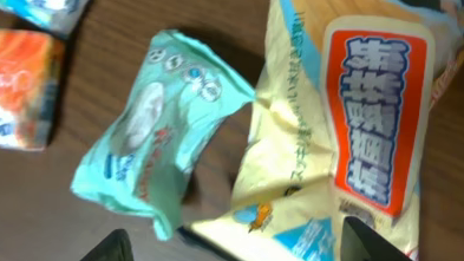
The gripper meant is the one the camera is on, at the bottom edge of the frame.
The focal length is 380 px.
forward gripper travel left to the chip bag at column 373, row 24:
11 cm.
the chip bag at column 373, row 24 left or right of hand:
Right.
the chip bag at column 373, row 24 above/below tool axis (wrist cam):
Up by 4 cm.
